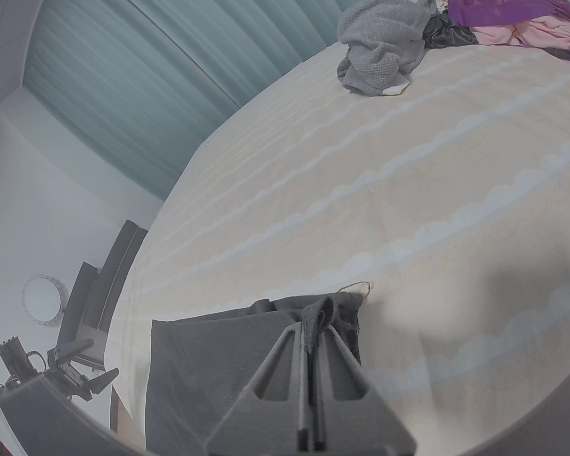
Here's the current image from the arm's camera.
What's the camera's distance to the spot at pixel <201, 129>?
60.6 in
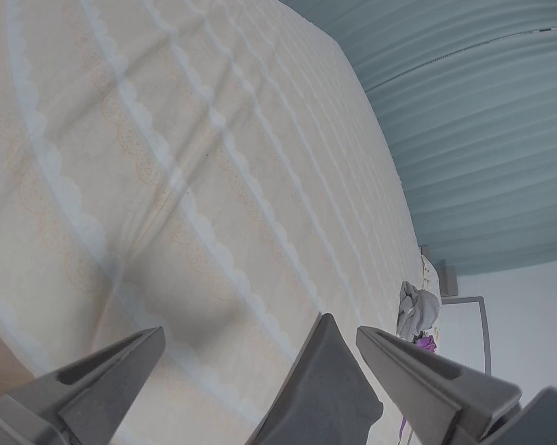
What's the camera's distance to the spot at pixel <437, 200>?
54.4 in
